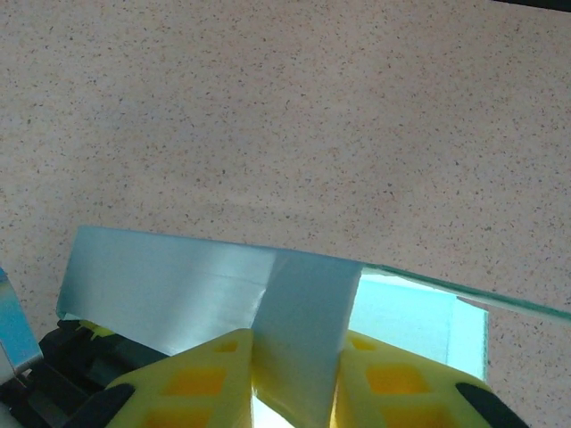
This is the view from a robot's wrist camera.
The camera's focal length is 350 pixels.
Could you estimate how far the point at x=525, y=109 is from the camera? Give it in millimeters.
about 385 millimeters
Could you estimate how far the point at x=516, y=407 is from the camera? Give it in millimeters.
about 317 millimeters
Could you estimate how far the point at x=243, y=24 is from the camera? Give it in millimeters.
about 396 millimeters
